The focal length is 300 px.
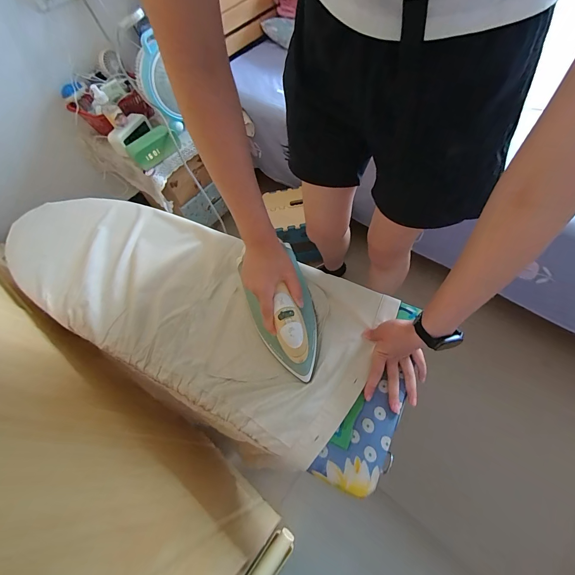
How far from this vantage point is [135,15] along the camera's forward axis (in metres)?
0.880

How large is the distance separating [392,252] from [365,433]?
0.359 metres

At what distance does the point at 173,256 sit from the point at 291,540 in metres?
0.746

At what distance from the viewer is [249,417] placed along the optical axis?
17.65 inches

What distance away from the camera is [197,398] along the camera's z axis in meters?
0.472

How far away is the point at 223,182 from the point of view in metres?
0.363

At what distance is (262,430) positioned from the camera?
0.445 meters

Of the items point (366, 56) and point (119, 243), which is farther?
point (119, 243)

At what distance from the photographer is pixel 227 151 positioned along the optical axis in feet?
1.121

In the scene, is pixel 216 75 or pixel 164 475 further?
pixel 164 475

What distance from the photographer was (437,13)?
289 mm

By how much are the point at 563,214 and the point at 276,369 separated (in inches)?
15.90

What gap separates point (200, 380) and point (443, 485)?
3.696 ft

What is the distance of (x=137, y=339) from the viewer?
1.741 ft

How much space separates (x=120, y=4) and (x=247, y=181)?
1007 mm

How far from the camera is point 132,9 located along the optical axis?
0.874 meters

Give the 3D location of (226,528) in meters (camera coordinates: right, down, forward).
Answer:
(-0.092, 0.367, 0.472)

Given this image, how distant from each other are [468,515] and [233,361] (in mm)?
1093

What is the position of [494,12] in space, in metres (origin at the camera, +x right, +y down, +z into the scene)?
(0.206, -0.272, 0.281)

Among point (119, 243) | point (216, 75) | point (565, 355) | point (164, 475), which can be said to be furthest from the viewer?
point (565, 355)

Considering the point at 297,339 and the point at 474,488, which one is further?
the point at 474,488

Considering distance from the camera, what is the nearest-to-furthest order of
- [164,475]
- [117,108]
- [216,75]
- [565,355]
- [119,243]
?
[216,75]
[164,475]
[119,243]
[117,108]
[565,355]

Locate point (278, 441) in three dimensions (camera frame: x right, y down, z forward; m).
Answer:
(-0.012, 0.217, 0.432)
